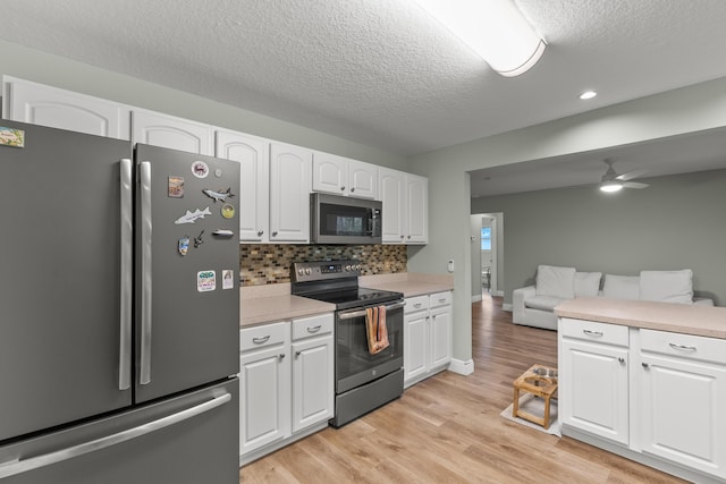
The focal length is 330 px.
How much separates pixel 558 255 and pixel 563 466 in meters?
4.90

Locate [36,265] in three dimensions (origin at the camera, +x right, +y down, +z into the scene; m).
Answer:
(-1.13, 0.08, 1.14)

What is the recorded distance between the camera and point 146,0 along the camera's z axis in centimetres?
147

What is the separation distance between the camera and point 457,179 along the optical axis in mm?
3604

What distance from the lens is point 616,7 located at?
1.52 meters

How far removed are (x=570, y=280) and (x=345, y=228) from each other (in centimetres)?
467

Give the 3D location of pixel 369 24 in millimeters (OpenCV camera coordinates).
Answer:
(31, -1077, 1635)

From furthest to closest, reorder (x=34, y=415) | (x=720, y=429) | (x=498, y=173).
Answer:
1. (x=498, y=173)
2. (x=720, y=429)
3. (x=34, y=415)

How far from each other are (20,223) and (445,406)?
292 centimetres

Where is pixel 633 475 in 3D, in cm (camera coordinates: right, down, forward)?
(162, 140, 198)

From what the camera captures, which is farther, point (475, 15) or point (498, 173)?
point (498, 173)

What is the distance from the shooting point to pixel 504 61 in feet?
5.87

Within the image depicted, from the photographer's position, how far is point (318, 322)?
7.72ft

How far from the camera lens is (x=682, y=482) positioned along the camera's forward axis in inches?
75.3

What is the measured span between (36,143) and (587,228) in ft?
22.7

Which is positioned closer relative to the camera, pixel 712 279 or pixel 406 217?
pixel 406 217

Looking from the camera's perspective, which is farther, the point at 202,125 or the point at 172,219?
the point at 202,125

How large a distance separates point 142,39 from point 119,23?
0.42 ft

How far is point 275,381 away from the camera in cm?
212

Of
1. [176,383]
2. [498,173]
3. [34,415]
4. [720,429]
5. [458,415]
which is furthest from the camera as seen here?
[498,173]

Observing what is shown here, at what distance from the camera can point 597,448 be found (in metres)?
2.24

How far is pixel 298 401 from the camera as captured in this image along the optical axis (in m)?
2.24

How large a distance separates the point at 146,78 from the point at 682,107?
3.60 m
